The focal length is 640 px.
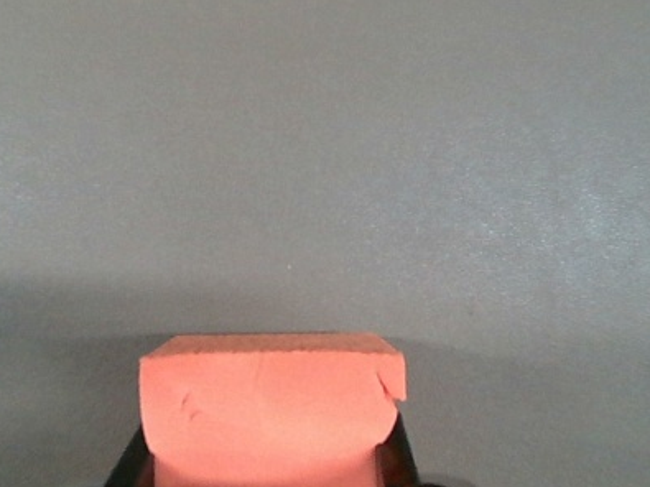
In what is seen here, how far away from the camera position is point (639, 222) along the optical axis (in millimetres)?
222

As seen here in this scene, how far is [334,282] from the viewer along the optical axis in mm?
217

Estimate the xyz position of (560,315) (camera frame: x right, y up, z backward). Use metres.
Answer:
(0.080, -0.024, -0.219)

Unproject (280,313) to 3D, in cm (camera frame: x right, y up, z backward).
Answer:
(-1.5, -2.3, -21.5)

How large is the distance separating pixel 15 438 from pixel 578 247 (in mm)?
197

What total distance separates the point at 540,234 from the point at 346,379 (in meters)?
0.113

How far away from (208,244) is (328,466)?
0.099 meters

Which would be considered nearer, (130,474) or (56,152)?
(130,474)

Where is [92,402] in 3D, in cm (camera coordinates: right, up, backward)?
(-7.5, -5.1, -20.7)

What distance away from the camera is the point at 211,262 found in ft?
0.702

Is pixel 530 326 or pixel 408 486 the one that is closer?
pixel 408 486

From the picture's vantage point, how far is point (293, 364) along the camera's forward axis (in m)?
0.138

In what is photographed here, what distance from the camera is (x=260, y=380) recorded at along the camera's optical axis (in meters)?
0.137

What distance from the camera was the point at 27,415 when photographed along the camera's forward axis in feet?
0.678

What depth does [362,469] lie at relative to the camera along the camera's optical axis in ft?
0.446

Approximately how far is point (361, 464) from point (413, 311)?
0.287ft

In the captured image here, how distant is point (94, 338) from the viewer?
209mm

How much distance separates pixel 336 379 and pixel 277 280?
8.2 centimetres

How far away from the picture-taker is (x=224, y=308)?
0.213 m
